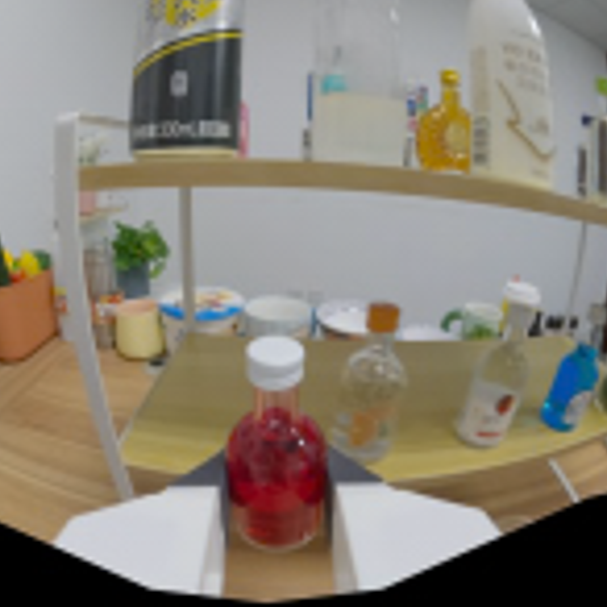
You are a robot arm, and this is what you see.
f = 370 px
Question: What distance separates the spot at pixel (6, 288) from the camera?
A) 18.0 inches
B) 11.1 inches
Answer: A

Question: The spot at pixel (376, 255) — depth?
A) 79.9 inches
B) 174.8 inches
Answer: A

Question: Judging from the image, how far is the spot at pixel (139, 313) from the spot at pixel (517, 513)?
A) 24.9 inches
B) 12.5 inches
Answer: A

Question: Using depth, how far is the spot at pixel (51, 89) from the spot at pixel (31, 76)?
A) 5.4 inches
B) 20.1 inches
C) 10.5 inches
Answer: A

Question: Where along the depth axis is the spot at pixel (51, 89), counting from the camera?
A) 35.2 inches
B) 61.1 inches
Answer: A

Question: How far would I have to move to get from the spot at pixel (6, 288) to the spot at pixel (376, 255) in a straight line?
A) 72.2 inches
B) 123.3 inches
Answer: A

